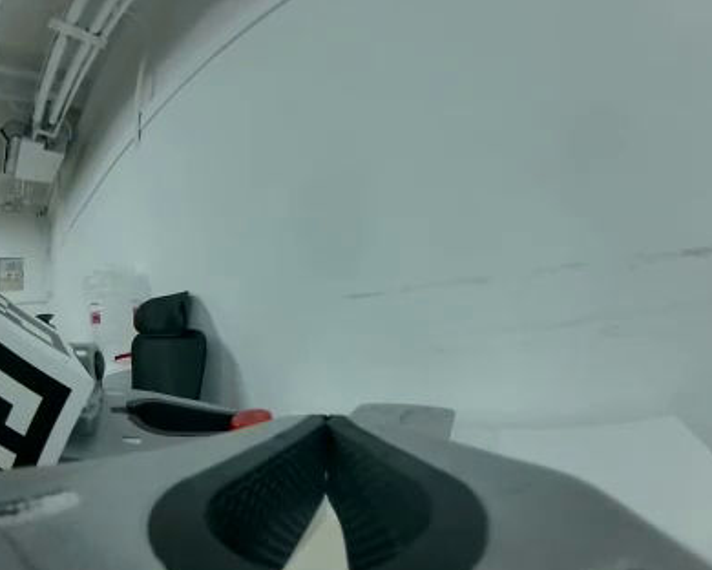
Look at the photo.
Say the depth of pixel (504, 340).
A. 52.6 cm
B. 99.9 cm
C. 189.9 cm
A. 52.6 cm
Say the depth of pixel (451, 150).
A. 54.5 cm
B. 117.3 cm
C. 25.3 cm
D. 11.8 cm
A. 54.5 cm
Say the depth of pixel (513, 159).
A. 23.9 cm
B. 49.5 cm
B. 49.5 cm
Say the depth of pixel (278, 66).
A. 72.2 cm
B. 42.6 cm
A. 72.2 cm
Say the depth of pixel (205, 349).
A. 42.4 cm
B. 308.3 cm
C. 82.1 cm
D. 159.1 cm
C. 82.1 cm
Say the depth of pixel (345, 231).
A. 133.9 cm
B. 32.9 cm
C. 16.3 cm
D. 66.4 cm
D. 66.4 cm
